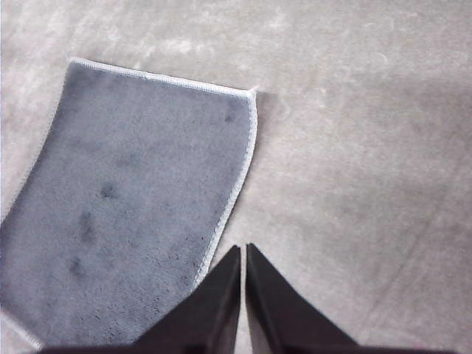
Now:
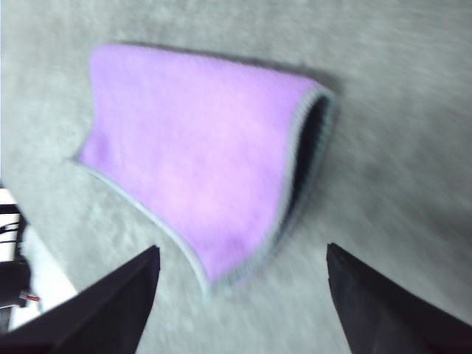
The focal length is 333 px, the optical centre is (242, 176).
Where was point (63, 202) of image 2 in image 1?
out of view
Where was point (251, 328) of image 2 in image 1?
out of view
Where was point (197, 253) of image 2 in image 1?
out of view
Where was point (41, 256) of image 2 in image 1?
out of view
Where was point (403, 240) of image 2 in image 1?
out of view
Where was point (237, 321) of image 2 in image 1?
out of view
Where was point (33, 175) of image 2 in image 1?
out of view
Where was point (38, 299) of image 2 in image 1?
out of view
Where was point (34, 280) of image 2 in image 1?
out of view
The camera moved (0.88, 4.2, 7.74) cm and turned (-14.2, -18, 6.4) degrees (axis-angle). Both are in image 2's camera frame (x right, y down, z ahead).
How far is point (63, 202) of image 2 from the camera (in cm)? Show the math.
Match in image 1: out of view, so can't triangulate
Estimated depth ≈ 38.7 cm
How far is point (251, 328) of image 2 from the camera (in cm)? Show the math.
Match in image 1: out of view, so can't triangulate
Estimated depth ≈ 18.9 cm
